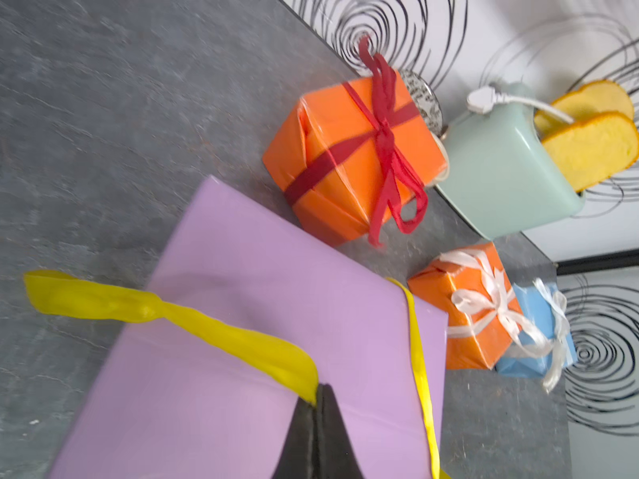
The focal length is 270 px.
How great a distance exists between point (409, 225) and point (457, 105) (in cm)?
36.7

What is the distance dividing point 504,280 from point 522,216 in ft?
0.42

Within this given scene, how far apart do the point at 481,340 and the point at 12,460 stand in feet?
1.52

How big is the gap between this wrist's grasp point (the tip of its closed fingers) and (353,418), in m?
0.10

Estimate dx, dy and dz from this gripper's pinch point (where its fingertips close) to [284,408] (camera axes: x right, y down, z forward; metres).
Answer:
(-0.019, 0.041, 0.061)

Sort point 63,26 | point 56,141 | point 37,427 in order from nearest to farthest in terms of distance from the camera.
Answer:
point 37,427
point 56,141
point 63,26

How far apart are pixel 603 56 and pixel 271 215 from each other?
1.819ft

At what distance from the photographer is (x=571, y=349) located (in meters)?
0.48

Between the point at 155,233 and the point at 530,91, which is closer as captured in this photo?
the point at 155,233

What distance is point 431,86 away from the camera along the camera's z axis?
20.20 inches

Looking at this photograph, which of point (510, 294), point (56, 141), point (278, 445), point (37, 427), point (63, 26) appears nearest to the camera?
point (278, 445)

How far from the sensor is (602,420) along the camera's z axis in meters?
0.57

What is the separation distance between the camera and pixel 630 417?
0.54m

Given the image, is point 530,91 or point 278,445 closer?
point 278,445

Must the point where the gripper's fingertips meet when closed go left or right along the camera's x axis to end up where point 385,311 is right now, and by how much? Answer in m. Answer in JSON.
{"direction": "right", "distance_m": 0.054}

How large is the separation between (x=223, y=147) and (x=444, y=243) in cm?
40.4

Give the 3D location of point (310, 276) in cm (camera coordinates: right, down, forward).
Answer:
(-0.6, 2.4, 18.8)

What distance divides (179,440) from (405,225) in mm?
249

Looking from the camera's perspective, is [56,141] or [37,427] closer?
[37,427]

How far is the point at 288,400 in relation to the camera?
0.16 meters

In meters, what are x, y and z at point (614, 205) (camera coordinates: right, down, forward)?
(0.621, -0.067, 0.575)

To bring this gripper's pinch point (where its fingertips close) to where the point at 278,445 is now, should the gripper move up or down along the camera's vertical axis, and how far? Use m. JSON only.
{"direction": "down", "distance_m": 0.058}

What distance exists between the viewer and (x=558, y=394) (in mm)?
578

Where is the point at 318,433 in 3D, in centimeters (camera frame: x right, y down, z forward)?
(0.0, 4.7, 6.9)

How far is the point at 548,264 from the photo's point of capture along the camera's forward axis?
70.6cm

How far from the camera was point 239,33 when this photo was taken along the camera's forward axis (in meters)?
0.37

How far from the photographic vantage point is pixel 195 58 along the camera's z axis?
32.8 cm
